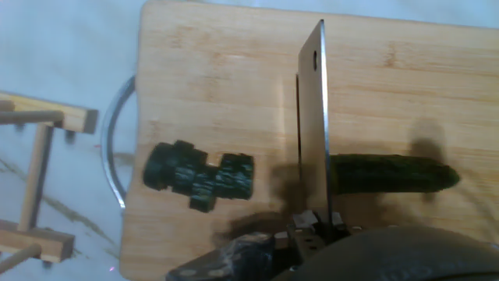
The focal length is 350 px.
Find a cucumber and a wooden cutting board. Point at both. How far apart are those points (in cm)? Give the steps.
Cucumber: pixel (368, 172), depth ≈ 26.4 cm
Wooden cutting board: pixel (413, 70), depth ≈ 28.6 cm
Offset in the image plane ≈ 9.2 cm
Depth offset = 28.6 − 26.4 = 2.2 cm
Total distance = √(offset in the image plane² + depth offset²) = √(9.2² + 2.2²) = 9.5 cm
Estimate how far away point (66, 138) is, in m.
0.310
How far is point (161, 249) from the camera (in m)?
0.298
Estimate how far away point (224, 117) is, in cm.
29.0
